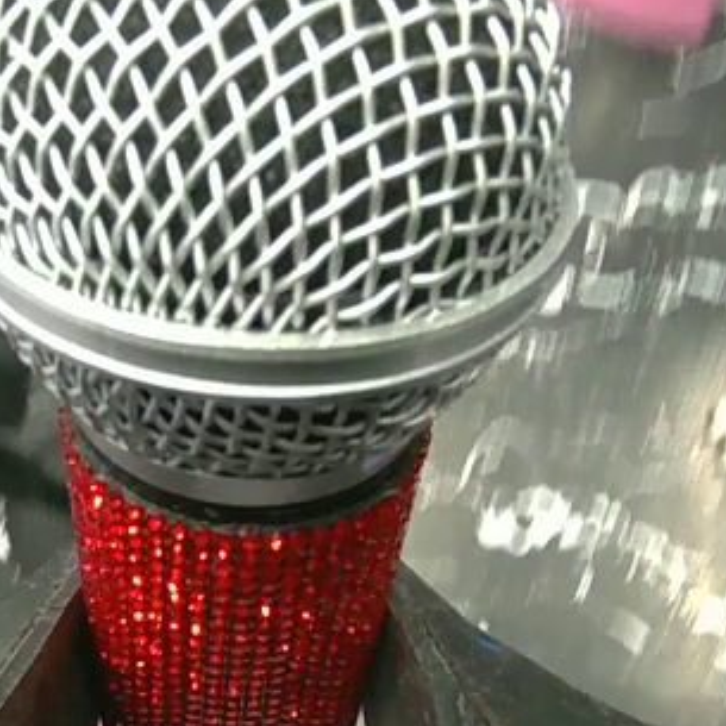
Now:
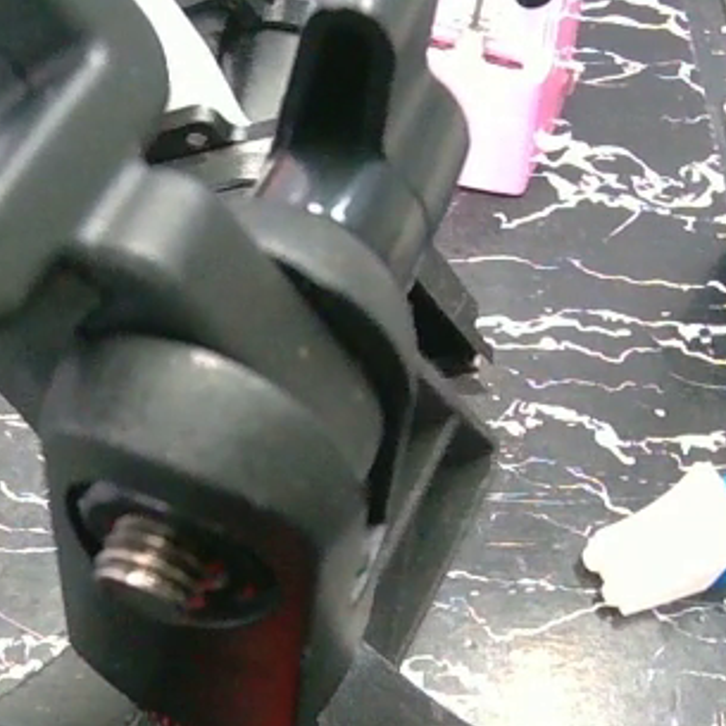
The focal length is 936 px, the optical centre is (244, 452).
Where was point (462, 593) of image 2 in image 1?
[607, 455]
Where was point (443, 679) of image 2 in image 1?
[580, 528]
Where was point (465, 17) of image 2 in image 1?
out of view
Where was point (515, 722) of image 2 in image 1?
[640, 557]
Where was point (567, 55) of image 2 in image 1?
out of view
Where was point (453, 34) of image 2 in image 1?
out of view
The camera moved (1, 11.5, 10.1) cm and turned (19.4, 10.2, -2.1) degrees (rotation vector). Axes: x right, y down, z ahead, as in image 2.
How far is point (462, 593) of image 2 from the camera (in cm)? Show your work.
Match in image 1: (607, 455)
Lens distortion: small
Corrected for the turn = (607, 455) rotated by (-19.4, -10.2, 2.1) degrees = (434, 788)
Parallax in y = 788 - 593 = 195 px
Pixels from centre = 788 - 452 = 336 px
Depth = (focal length * move down - pixels from centre * move ahead) / parallax = (936 * 11.5 - 336 * 10.1) / 195 = (10764 - 3393.6) / 195 = 7370.4 / 195 = 37.8 cm
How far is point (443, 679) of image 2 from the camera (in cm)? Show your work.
Match in image 1: (580, 528)
Lens distortion: small
Corrected for the turn = (580, 528) rotated by (-19.4, -10.2, 2.1) degrees = (412, 868)
Parallax in y = 868 - 679 = 189 px
Pixels from centre = 868 - 452 = 416 px
Depth = (focal length * move down - pixels from centre * move ahead) / parallax = (936 * 11.5 - 416 * 10.1) / 189 = (10764 - 4201.6) / 189 = 6562.4 / 189 = 34.7 cm
